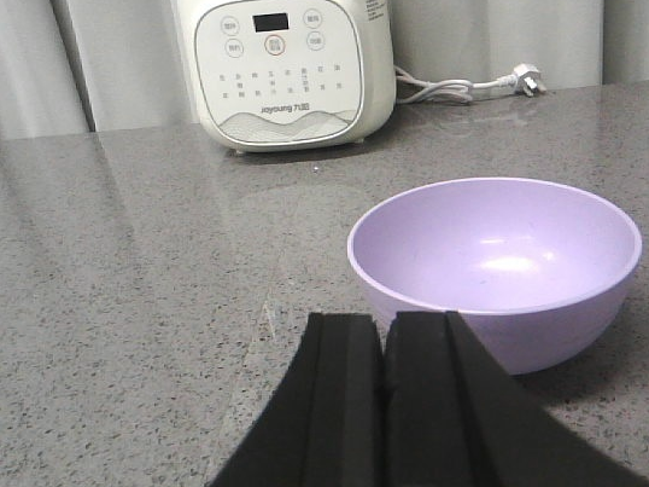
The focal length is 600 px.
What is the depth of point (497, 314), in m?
0.225
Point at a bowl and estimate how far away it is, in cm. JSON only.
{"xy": [532, 258], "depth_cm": 32.9}
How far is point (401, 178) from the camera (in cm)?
51.3
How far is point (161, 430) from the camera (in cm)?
26.8
